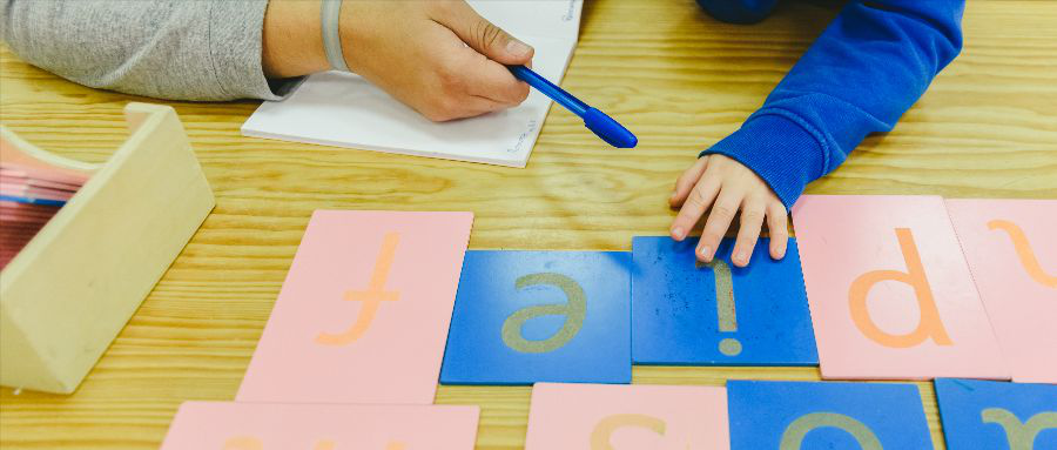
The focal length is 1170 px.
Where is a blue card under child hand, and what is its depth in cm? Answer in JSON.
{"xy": [539, 318], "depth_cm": 75.8}
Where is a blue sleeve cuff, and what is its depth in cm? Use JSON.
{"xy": [775, 153], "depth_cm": 84.4}
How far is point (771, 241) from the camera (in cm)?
80.7
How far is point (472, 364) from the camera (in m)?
0.733
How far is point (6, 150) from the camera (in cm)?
76.9
